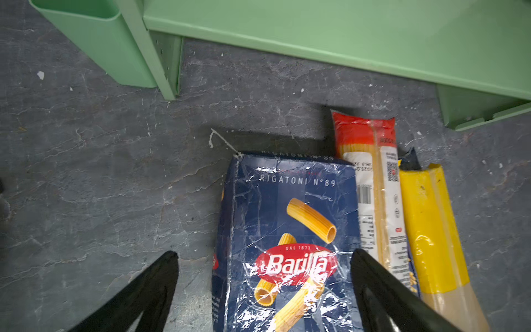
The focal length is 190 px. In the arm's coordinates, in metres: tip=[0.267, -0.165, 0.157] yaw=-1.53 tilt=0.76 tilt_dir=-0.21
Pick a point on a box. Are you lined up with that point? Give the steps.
Box: pixel (287, 230)
Going straight down, the gripper lands at: (242, 240)
Offset right in the picture ≈ 0.046 m
Offset up in the picture ≈ 0.007 m
Picture right, in the arm's axes = (cos(yaw), sin(yaw)) = (cos(-1.53), sin(-1.53)) = (0.041, -0.999)
Picture up, in the arm's axes = (-sin(yaw), cos(yaw)) = (0.999, 0.041)
Move = offset right × picture right + offset up × picture up = 0.046 × (0.041, -0.999) + 0.007 × (0.999, 0.041) = (0.009, -0.046) m
Target = tip + move = (0.267, -0.165) + (0.009, -0.046) = (0.276, -0.211) m
Distance to move = √(0.009² + (-0.046)²) = 0.047 m
Lined up (within 0.02 m)? 0.047 ≥ 0.02, so no
